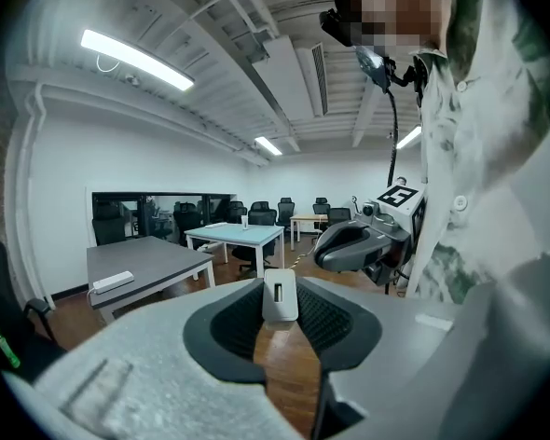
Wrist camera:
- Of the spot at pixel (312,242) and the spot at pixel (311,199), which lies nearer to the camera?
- The spot at pixel (312,242)
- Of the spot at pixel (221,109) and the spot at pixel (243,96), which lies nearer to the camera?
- The spot at pixel (243,96)
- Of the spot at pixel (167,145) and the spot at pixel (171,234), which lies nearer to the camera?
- The spot at pixel (167,145)
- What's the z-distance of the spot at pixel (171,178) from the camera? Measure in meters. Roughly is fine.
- 2.2 m
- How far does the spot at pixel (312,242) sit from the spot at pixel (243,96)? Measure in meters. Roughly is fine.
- 3.3 m
